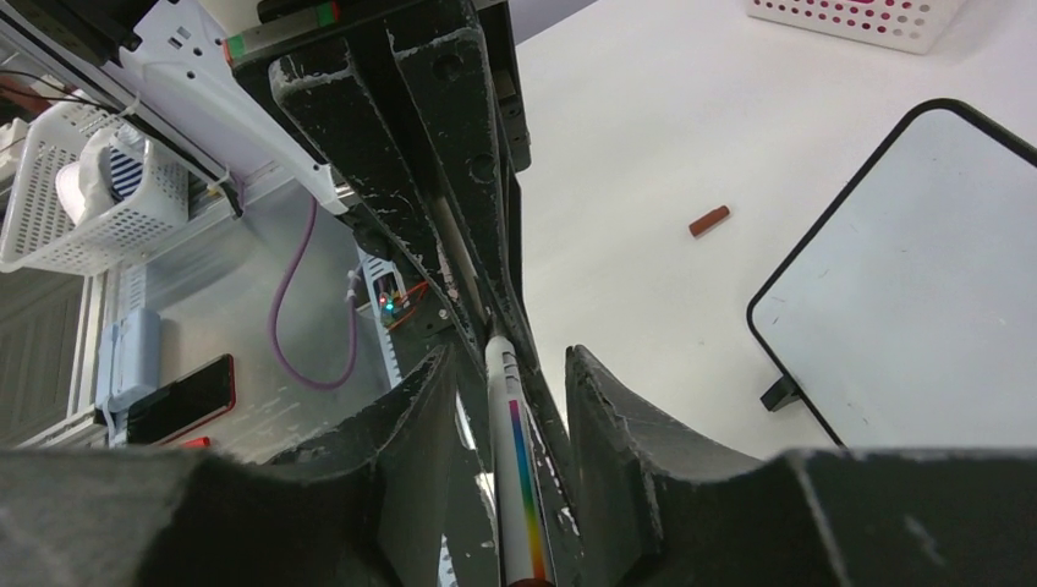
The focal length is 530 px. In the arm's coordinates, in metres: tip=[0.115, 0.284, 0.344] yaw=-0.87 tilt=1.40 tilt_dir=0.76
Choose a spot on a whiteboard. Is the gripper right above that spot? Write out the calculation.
Whiteboard: at (894, 306)
Going straight down, the gripper lands at: (521, 367)
Error right in the picture ≈ 0.176 m
Error up in the picture ≈ 0.095 m
Picture right, in the arm's axes = (cos(yaw), sin(yaw)) = (cos(-0.87), sin(-0.87)) = (0.645, -0.764)
Picture up, in the arm's axes = (-sin(yaw), cos(yaw)) = (0.764, 0.645)
Move = error right × picture right + error up × picture up = 0.176 × (0.645, -0.764) + 0.095 × (0.764, 0.645) = (0.186, -0.073) m
New position = tip + move = (0.115, 0.284) + (0.186, -0.073) = (0.301, 0.211) m
Length of the move = √(0.186² + (-0.073)²) = 0.200 m
Lined up (within 0.02 m)? 0.200 ≥ 0.02, so no
